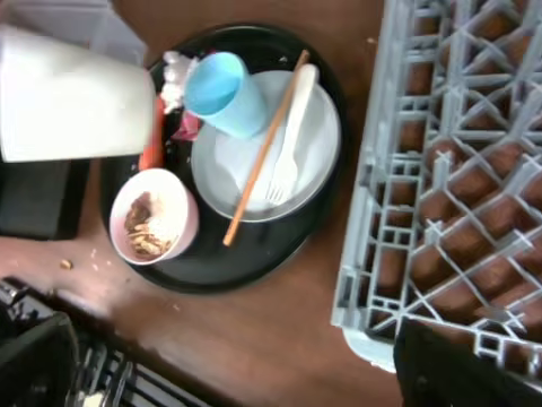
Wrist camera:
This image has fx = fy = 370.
(1) how far is the white plastic fork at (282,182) in front of gripper along the direction its pointing
In inches, please. Round it. Number only.
Solution: 13
(2) Would the gripper have to move left or right to meet the white plastic fork?
Solution: right
(3) In which lateral direction, left or right, does the light-blue cup sit relative to the gripper?
Solution: left
